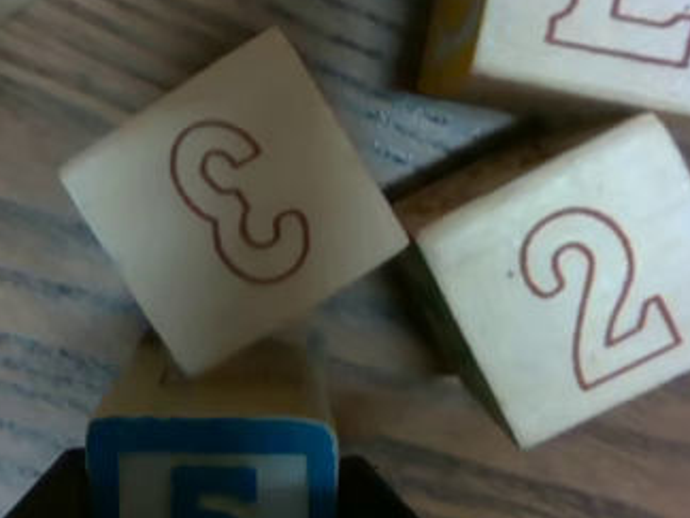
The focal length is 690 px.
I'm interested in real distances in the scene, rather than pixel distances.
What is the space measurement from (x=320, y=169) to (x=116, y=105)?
0.043 metres

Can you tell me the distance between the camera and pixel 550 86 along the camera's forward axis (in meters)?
0.081

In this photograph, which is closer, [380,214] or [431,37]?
[380,214]

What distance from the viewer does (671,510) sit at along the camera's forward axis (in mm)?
124

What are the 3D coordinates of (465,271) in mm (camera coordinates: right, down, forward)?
(13, 1, 81)

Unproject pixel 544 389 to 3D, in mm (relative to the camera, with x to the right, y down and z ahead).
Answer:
(22, 15, 84)

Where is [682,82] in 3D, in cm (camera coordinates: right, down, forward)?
(3.6, -2.0, 8.2)

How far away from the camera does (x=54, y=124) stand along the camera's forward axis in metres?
0.102

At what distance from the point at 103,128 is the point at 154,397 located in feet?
0.150

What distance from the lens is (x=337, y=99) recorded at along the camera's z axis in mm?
107

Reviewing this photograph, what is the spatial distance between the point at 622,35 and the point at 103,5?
7.1 cm

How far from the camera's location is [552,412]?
8.4 cm

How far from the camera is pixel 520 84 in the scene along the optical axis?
8.1cm

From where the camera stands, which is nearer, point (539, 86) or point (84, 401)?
point (539, 86)

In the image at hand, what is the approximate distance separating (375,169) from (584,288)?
3.8 centimetres

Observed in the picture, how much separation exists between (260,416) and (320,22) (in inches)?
2.38

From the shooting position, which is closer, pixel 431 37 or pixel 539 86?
pixel 539 86

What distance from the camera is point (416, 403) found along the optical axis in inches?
4.55

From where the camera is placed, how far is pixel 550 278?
0.268 ft

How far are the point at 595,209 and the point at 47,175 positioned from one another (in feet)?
0.253

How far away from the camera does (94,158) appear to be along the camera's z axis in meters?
0.074
